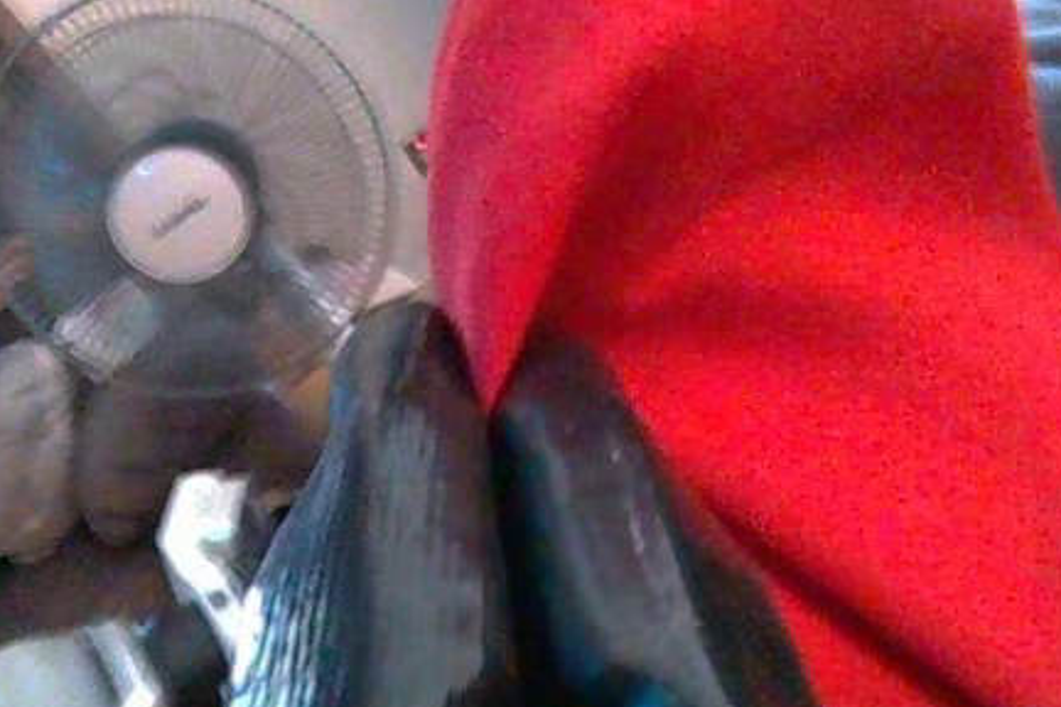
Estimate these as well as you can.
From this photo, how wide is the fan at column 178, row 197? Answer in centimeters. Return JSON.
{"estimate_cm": 32.9}
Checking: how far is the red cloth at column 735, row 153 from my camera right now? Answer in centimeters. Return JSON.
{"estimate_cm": 9.3}
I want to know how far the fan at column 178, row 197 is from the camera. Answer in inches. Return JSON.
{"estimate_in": 30.6}
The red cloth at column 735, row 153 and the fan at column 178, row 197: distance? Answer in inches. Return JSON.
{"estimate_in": 28.6}
